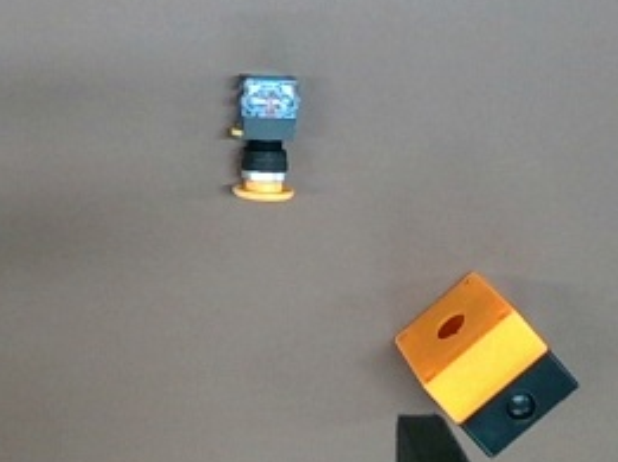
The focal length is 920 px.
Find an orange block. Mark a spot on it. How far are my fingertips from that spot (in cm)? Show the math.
Where the fingertips would meet: at (127, 434), depth ≈ 16.4 cm
Orange block: at (470, 344), depth ≈ 54.8 cm
Ahead = object depth - fingertip depth = 54.8 - 16.4 = 38.4 cm
Right of the fingertips ≈ 18.0 cm
Down from the fingertips ≈ 8.7 cm
Distance = sqrt(ahead^2 + right^2 + down^2) = sqrt(38.4^2 + 18.0^2 + 8.7^2) = 43.3 cm
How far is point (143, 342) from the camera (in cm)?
61.1
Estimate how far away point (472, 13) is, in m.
0.584
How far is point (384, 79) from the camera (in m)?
0.589
